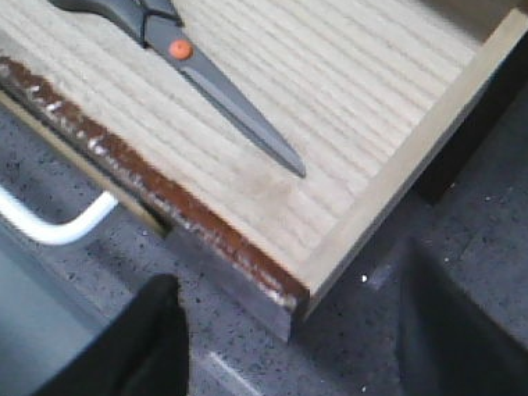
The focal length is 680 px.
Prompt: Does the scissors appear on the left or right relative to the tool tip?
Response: Left.

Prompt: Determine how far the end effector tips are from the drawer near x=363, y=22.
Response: 0.230 metres.

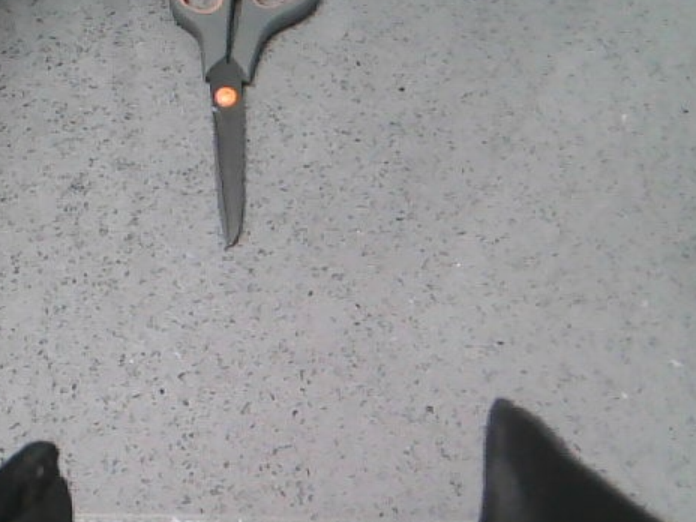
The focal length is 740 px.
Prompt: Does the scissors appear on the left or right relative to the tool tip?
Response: Left.

